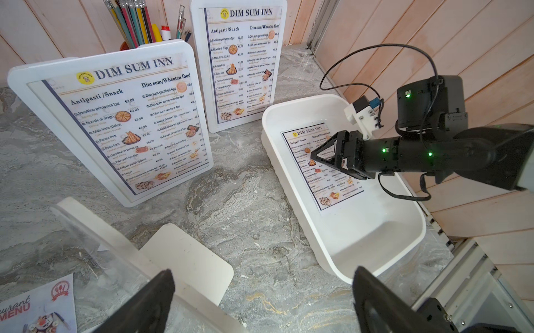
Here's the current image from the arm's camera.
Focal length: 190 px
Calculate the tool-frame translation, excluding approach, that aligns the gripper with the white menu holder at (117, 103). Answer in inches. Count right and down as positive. [-6.5, -2.2]
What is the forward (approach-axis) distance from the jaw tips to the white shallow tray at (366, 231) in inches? 9.7
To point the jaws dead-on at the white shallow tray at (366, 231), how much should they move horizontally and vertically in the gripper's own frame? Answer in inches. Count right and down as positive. [+9.0, +8.3]
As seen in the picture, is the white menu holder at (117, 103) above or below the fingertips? above
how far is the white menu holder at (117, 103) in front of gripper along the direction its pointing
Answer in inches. 6.3
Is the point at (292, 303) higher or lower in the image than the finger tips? lower
